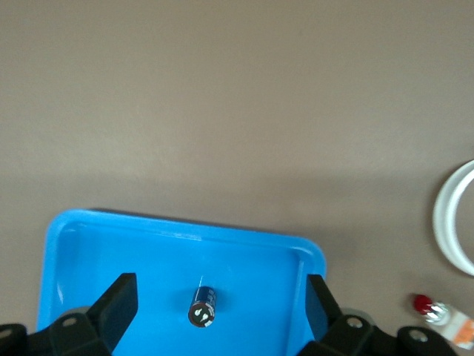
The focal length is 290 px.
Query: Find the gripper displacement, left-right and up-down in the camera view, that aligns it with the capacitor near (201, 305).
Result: I'd say 3.2 cm to the left and 9.0 cm down.
